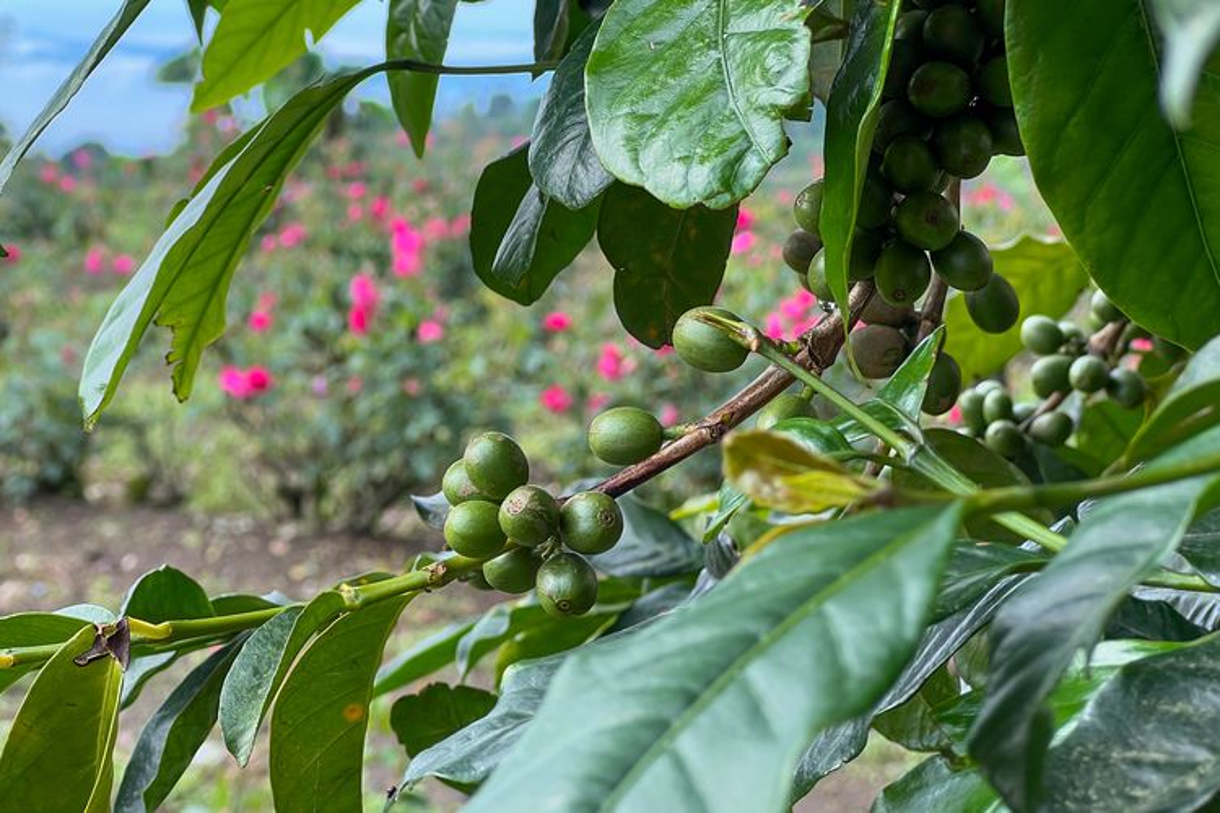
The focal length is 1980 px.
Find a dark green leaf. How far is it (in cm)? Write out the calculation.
Position in the image: (566, 134)
Edges: (565, 0), (568, 207)
Size in the image = sqrt((568 - 565)**2 + (207 - 0)**2) = 207 px
True size ~ 4.0 cm
Depth = focal length * true size / size in the image = 1980 * 4.0 / 207 = 38.3 cm
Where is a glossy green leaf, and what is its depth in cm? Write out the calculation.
Position in the image: (207, 247)
Edges: (87, 420), (366, 69)
Size in the image = sqrt((366 - 87)**2 + (420 - 69)**2) = 448 px
True size ~ 9.9 cm
Depth = focal length * true size / size in the image = 1980 * 9.9 / 448 = 43.8 cm
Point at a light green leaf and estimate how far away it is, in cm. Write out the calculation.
Position in the image: (1035, 291)
Edges: (958, 365), (1067, 246)
Size in the image = sqrt((1067 - 958)**2 + (365 - 246)**2) = 161 px
True size ~ 5.0 cm
Depth = focal length * true size / size in the image = 1980 * 5.0 / 161 = 61.5 cm
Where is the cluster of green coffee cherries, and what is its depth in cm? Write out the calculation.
Position in the image: (1050, 382)
Edges: (975, 436), (1132, 326)
Size in the image = sqrt((1132 - 975)**2 + (436 - 326)**2) = 192 px
True size ~ 5.4 cm
Depth = focal length * true size / size in the image = 1980 * 5.4 / 192 = 55.7 cm
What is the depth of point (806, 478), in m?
0.29
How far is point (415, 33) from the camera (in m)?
0.51
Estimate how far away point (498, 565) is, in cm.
38.2
